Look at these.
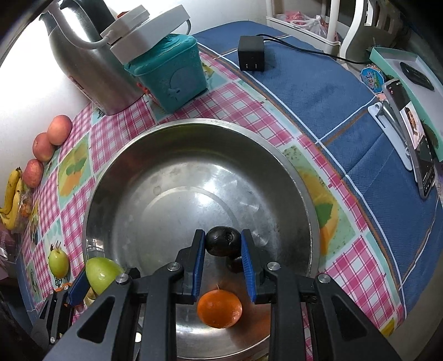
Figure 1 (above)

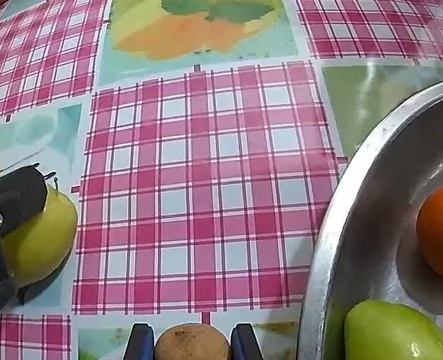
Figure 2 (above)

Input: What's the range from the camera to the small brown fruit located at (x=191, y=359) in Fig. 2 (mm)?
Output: About 105mm
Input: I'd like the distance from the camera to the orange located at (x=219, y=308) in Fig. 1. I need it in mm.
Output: About 108mm
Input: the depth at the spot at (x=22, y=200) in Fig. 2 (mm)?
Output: About 118mm
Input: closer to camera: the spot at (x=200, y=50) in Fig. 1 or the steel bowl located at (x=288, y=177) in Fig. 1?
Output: The steel bowl located at (x=288, y=177) in Fig. 1
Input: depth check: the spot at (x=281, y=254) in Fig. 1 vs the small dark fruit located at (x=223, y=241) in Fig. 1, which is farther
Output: The spot at (x=281, y=254) in Fig. 1
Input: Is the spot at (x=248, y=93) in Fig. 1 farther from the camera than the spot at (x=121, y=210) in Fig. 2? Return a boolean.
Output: True
